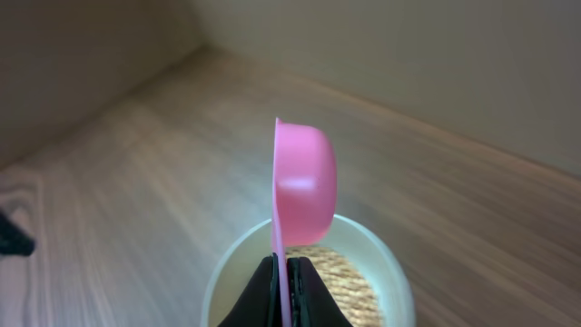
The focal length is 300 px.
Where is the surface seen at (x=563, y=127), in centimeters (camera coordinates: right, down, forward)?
(31.0, -4.0, 32.8)

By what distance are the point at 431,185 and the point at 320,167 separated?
33.9cm

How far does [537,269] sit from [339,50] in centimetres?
40.5

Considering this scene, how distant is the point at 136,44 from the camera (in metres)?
0.780

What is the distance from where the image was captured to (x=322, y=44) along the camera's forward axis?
528 millimetres

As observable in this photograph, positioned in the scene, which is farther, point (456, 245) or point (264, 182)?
point (264, 182)

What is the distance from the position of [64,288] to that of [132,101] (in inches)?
19.47

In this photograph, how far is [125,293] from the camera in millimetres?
399

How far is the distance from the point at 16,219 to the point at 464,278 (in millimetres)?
760

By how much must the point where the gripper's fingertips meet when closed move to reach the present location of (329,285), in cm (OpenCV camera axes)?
(4.0, 8.3, 18.8)

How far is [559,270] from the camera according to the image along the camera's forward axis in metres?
0.294

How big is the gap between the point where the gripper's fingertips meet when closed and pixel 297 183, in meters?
0.029

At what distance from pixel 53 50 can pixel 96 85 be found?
11.4 cm

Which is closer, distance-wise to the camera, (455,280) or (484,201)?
(455,280)

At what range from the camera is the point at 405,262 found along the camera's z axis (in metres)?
0.336

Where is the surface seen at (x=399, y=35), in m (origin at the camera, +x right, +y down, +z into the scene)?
(0.155, -0.175, 0.404)

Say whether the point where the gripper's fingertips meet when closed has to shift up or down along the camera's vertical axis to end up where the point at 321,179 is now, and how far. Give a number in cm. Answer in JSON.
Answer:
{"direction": "up", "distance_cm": 2.9}

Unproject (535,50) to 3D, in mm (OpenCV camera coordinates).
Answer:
(256, -116, 301)

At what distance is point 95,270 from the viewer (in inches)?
17.27

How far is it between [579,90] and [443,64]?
0.454 feet

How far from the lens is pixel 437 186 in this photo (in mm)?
389

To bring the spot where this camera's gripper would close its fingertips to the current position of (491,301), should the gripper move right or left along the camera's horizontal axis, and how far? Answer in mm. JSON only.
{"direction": "right", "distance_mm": 204}

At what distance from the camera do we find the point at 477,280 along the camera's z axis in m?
0.306

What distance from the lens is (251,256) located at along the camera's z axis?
30.0 cm

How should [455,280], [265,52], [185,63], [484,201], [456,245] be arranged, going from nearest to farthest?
[455,280] < [456,245] < [484,201] < [265,52] < [185,63]

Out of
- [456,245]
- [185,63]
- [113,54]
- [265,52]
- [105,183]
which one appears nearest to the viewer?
[456,245]

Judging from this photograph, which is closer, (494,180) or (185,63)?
(494,180)
